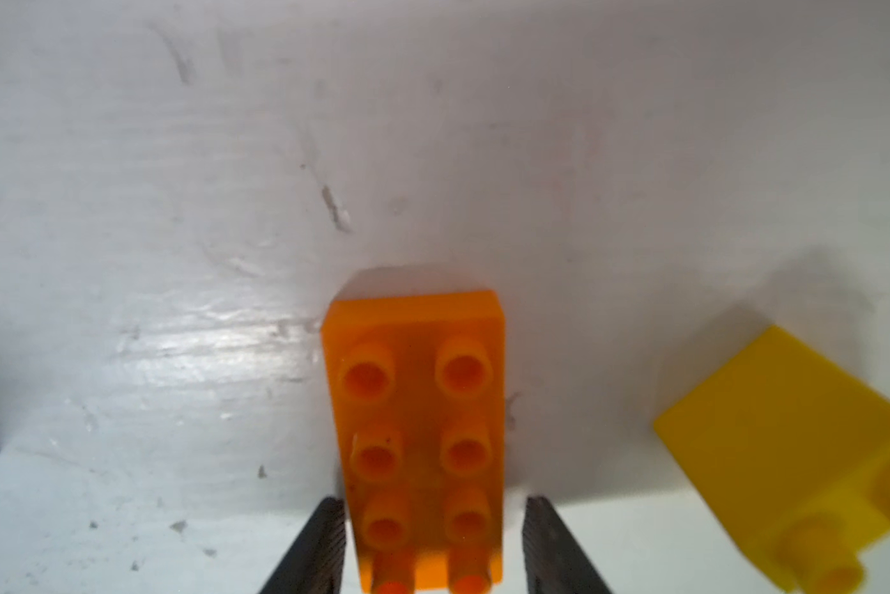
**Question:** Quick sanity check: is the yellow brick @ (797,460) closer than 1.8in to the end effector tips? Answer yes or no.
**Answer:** no

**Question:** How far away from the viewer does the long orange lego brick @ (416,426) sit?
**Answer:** approx. 3.1in

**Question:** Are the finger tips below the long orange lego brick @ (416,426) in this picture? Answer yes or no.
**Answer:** yes

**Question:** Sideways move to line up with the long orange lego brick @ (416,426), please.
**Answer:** left: 0.1in

